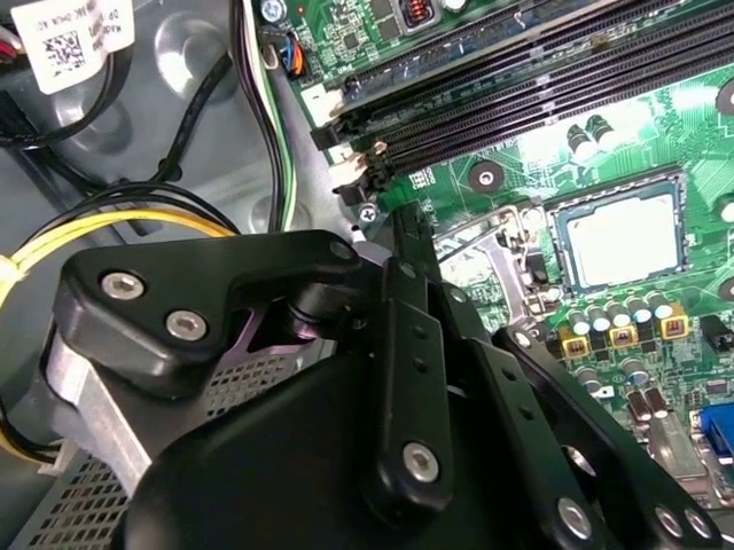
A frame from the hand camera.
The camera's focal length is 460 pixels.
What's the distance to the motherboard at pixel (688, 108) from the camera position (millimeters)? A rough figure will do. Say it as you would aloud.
One hundred thirty-six millimetres
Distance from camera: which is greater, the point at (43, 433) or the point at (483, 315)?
The point at (483, 315)
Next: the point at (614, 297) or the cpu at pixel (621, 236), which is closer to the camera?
The cpu at pixel (621, 236)
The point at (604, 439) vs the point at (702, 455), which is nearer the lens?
The point at (604, 439)
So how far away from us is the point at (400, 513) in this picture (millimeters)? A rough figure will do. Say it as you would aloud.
Sixty-one millimetres
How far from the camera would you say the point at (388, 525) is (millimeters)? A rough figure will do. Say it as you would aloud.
Sixty-one millimetres
